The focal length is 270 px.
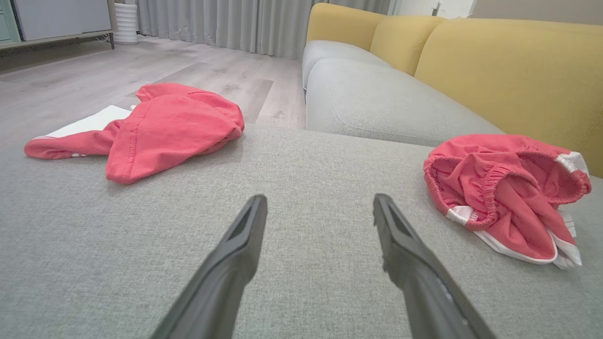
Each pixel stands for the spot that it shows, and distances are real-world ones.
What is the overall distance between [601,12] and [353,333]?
4.566ft

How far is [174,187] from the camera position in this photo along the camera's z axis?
262mm

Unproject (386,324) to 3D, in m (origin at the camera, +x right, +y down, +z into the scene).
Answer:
(0.056, 0.103, 0.169)

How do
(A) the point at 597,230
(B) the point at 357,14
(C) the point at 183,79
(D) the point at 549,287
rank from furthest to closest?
(B) the point at 357,14
(C) the point at 183,79
(A) the point at 597,230
(D) the point at 549,287

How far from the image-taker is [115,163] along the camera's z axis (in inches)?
10.30

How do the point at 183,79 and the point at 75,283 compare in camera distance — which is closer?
the point at 75,283

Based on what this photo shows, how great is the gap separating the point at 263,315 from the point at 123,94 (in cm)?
175.9

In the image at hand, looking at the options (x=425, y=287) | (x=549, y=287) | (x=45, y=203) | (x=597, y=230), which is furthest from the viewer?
(x=597, y=230)

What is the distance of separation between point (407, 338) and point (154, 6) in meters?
4.240

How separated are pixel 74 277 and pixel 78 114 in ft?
4.673

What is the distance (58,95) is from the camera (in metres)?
1.418

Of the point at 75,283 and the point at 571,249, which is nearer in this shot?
the point at 75,283

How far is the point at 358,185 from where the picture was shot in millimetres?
300

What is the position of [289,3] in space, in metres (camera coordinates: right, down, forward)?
(-0.138, -2.021, 3.338)

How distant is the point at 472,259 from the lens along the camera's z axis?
0.222 metres

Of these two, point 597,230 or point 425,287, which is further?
point 597,230

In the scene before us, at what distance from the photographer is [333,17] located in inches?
101.67

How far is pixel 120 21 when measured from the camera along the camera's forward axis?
8.740 ft

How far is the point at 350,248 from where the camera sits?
21.9cm

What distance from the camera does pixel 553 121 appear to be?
0.665 metres

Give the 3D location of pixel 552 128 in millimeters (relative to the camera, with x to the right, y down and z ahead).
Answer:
(672, -113, 664)

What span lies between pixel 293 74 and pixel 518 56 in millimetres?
2102

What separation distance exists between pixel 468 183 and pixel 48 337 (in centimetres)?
33.5
